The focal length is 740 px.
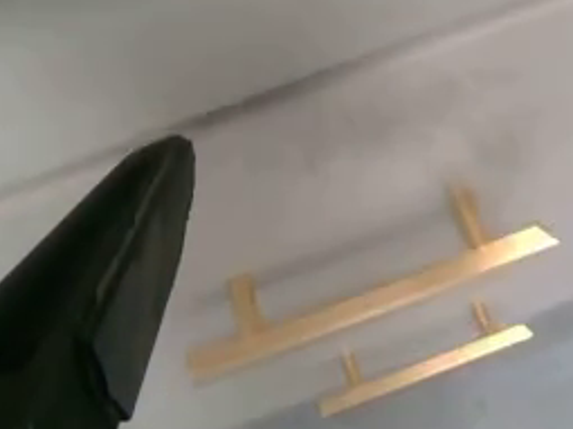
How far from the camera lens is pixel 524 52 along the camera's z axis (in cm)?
22.5

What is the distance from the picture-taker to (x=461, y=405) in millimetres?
716

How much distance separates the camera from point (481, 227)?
13.16 inches

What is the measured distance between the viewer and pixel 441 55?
216 mm

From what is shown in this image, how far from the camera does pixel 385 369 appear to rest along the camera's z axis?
21.56 inches

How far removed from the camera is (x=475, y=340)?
1.744ft

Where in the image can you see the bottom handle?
[428,369]

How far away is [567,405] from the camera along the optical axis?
0.685 m
